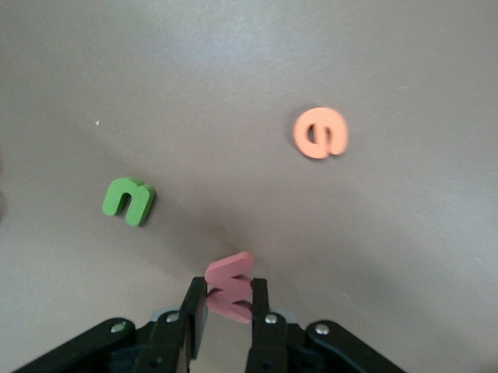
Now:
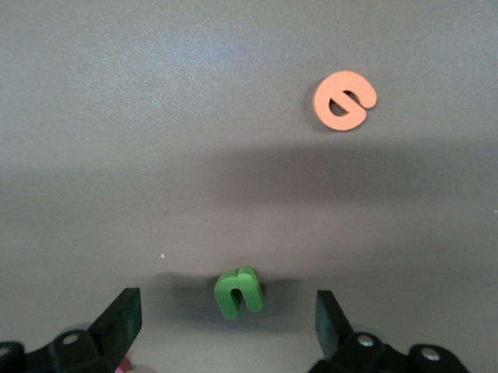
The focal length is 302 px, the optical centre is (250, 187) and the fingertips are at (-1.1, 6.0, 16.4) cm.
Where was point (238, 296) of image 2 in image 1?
[126, 201]
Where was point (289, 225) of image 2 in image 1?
[209, 184]
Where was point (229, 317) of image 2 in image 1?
[106, 212]
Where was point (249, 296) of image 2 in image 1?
[134, 207]
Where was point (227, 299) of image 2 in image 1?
[116, 197]
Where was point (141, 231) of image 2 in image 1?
[98, 90]
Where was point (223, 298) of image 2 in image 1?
[113, 194]
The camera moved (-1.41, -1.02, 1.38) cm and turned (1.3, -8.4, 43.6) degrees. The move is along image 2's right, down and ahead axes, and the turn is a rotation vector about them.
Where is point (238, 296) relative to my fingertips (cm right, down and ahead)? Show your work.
In image 1: (126, 201)
Lens distortion: small
With the camera's turn undone = (126, 201) rotated by (-1.3, 8.4, -43.6) degrees = (215, 270)
Shift in y = 270 − 296 = -26 px
Pixels from centre = 270 − 187 = 83 px
Depth = (focal length × move down − pixels from centre × move ahead) / shift = (302 × (-1.02) − 83 × 1.38) / (-26) = (-308.04 − 114.54) / (-26) = -422.58 / (-26) = 16.3 cm
Right of the camera = (x − centre x) × depth / focal length = (238 − 250) × 16.3 / 302 = -0.6 cm
Down from the camera = (y − centre y) × depth / focal length = (296 − 187) × 16.3 / 302 = 5.9 cm
Offset = (right, down, depth) − fingertips = (-0.6, 5.9, 16.3) − (-1.1, 6.0, 16.4) = (0.5, -0.1, -0.1) cm
Between the fingers? yes
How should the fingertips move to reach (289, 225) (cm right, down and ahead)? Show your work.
In image 1: (209, 184)
Lens distortion: small
With the camera's turn undone = (209, 184) rotated by (-1.3, 8.4, -43.6) degrees = (261, 203)
Shift in x = 261 − 289 = -28 px
Pixels from centre = 261 − 250 = 11 px
Depth = (focal length × move right − pixels from centre × move ahead) / shift = (302 × (-1.41) − 11 × 1.38) / (-28) = (-425.82 − 15.18) / (-28) = -441 / (-28) = 15.8 cm
Right of the camera = (x − centre x) × depth / focal length = (289 − 250) × 15.8 / 302 = 2.0 cm
Down from the camera = (y − centre y) × depth / focal length = (225 − 187) × 15.8 / 302 = 2.0 cm
Offset = (right, down, depth) − fingertips = (2.0, 2.0, 15.8) − (-1.1, 6.0, 16.4) = (3.1, -4.0, -0.6) cm
Between the fingers? no
